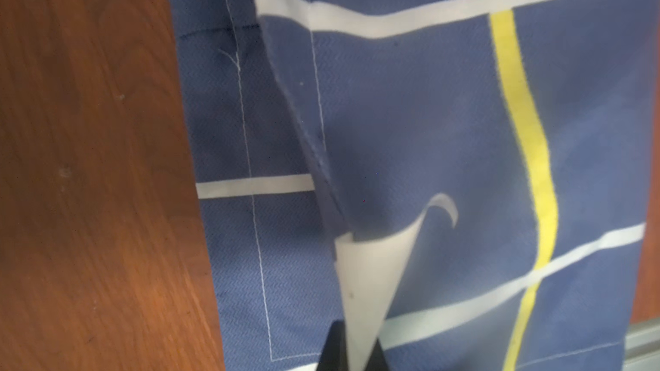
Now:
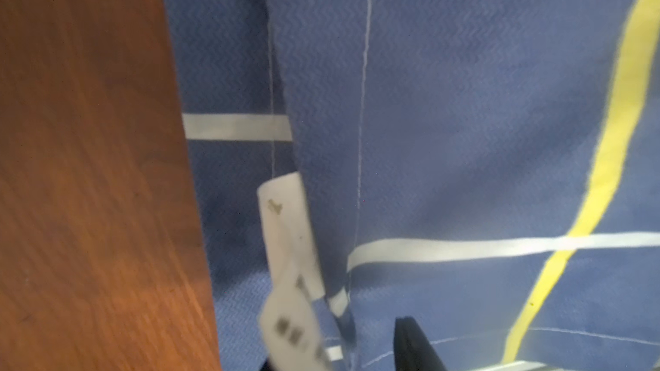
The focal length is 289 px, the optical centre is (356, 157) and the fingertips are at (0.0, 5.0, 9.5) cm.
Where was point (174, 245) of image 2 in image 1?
[190, 275]
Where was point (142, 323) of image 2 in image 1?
[167, 342]
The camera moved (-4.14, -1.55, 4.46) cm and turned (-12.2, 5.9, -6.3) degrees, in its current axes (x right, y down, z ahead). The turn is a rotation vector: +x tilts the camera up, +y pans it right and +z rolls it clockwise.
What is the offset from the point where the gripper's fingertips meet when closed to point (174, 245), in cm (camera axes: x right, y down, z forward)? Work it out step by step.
Match in image 1: (190, 275)
Lens distortion: small
Corrected for the turn = (190, 275) rotated by (12.2, -5.9, 6.3) degrees = (150, 193)
Disparity in y = 193 - 245 = -52 px
Pixels from centre = 193 - 157 = 36 px
Depth = (focal length × move down - pixels from centre × move ahead) / disparity = (289 × (-1.55) - 36 × 4.46) / (-52) = (-447.95 - 160.56) / (-52) = -608.51 / (-52) = 11.7 cm
Right of the camera ≈ -7.3 cm
Down from the camera ≈ 3.3 cm
Offset = (right, down, depth) - fingertips = (-7.3, 3.3, 11.7) - (0.0, 5.0, 9.5) = (-7.3, -1.7, 2.2) cm
Between the fingers? no
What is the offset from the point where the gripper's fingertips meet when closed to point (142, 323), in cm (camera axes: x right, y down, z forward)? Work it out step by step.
Match in image 1: (167, 342)
Lens distortion: small
Corrected for the turn = (167, 342) rotated by (12.2, -5.9, 6.3) degrees = (128, 253)
Disparity in y = 253 - 323 = -70 px
Pixels from centre = 253 - 157 = 96 px
Depth = (focal length × move down - pixels from centre × move ahead) / disparity = (289 × (-1.55) - 96 × 4.46) / (-70) = (-447.95 - 428.16) / (-70) = -876.11 / (-70) = 12.5 cm
Right of the camera ≈ -9.3 cm
Down from the camera ≈ 6.7 cm
Offset = (right, down, depth) - fingertips = (-9.3, 6.7, 12.5) - (0.0, 5.0, 9.5) = (-9.3, 1.7, 3.0) cm
Between the fingers? no
